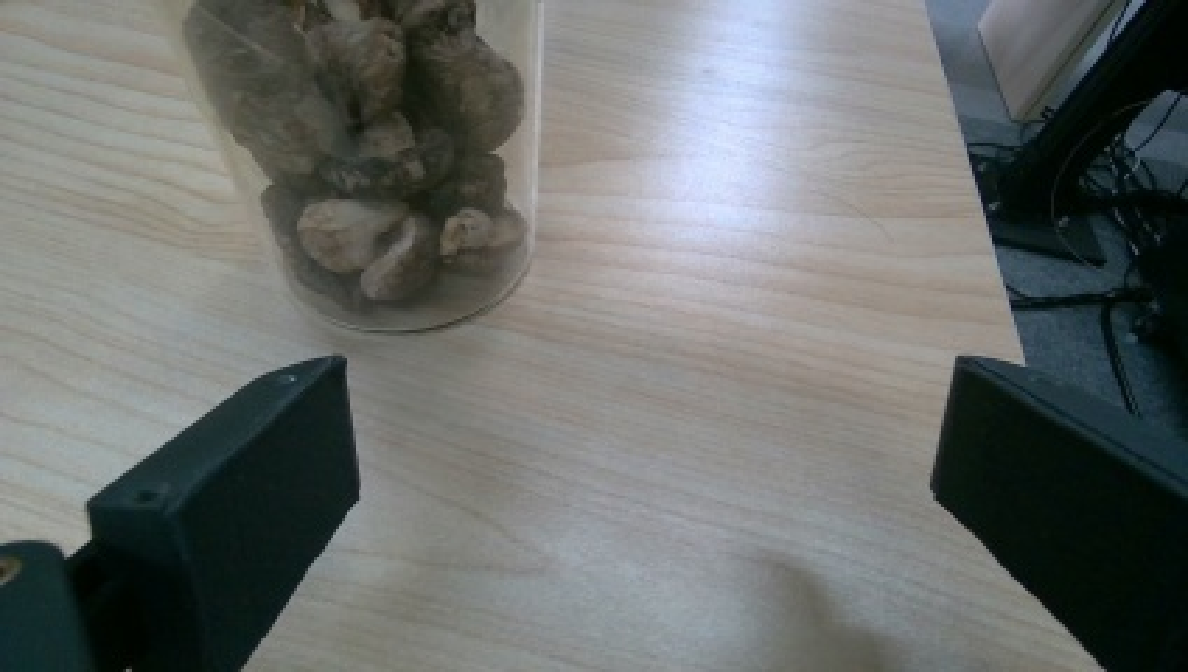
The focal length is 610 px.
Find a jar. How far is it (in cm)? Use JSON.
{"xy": [368, 96], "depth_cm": 10.2}
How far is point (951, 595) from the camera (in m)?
0.112
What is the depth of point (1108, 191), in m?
1.338
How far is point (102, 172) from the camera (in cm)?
16.1
